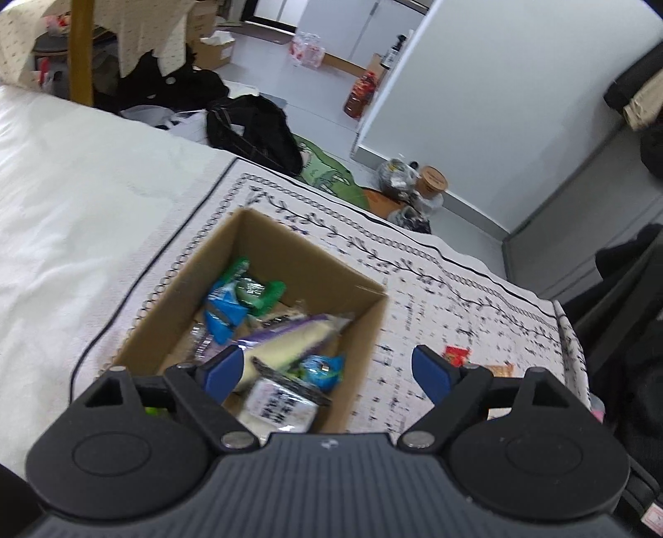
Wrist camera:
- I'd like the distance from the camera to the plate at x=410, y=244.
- I don't see any plate in this image.
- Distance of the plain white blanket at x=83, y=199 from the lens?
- 28.8 cm
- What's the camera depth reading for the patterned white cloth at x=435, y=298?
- 39.2 cm
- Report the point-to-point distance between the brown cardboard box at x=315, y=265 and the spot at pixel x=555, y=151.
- 132.6 cm
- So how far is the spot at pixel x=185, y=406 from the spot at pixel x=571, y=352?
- 57.8 cm
